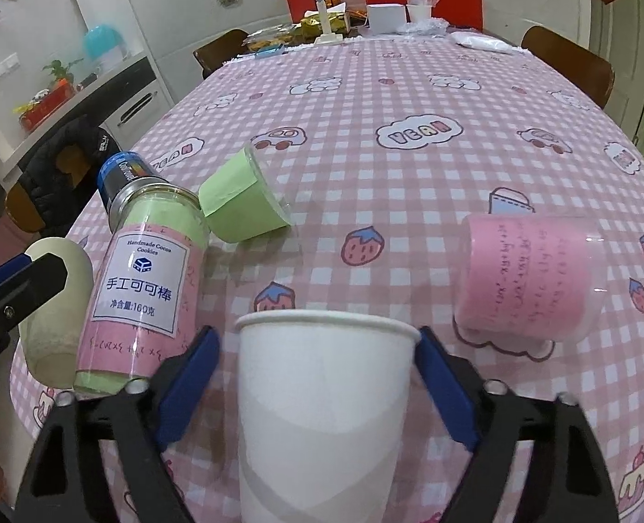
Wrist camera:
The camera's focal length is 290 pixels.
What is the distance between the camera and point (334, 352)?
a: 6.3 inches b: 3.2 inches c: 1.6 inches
b

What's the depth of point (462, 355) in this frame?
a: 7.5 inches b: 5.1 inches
b

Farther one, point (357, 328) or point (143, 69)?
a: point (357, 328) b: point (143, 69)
b

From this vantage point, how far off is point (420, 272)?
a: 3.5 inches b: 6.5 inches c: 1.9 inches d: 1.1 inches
b

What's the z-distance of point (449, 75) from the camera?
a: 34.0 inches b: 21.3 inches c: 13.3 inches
c

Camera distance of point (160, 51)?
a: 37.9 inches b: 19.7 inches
a

